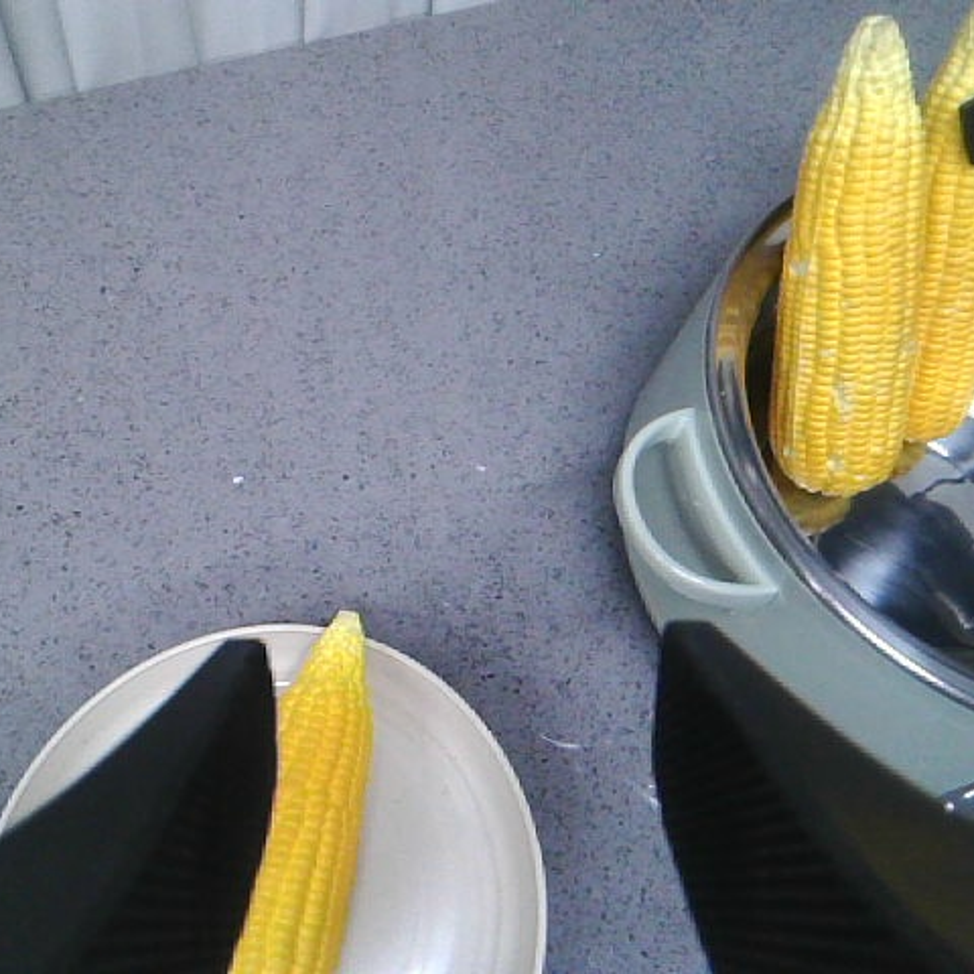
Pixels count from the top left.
The corn at (845,333) lies ahead of the gripper tips, along the gripper axis, by 0.25 meters.
On the wrist cam picture, the white plate at (449,893) is away from where the fingers aim, vertically, by 0.22 meters down.
Only counting the approach direction, the white plate at (449,893) is forward of the fingertip plane by 0.18 meters.
Compared with the jaws, the corn at (845,333) is off to the right.
